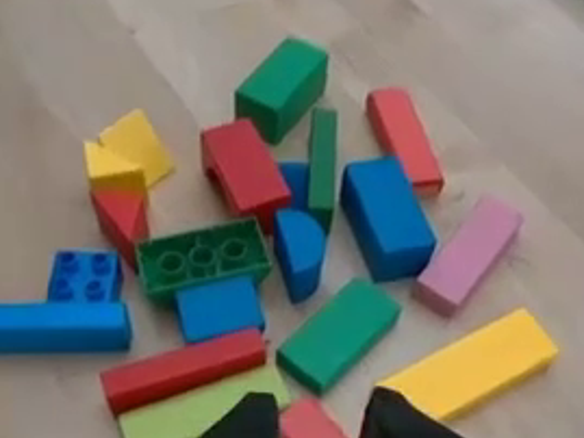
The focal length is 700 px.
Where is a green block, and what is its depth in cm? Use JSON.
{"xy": [335, 337], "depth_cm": 34.1}
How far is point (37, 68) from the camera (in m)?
0.46
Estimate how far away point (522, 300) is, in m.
0.37
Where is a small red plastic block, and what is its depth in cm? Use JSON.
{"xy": [172, 374], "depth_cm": 31.7}
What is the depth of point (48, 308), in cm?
33.4
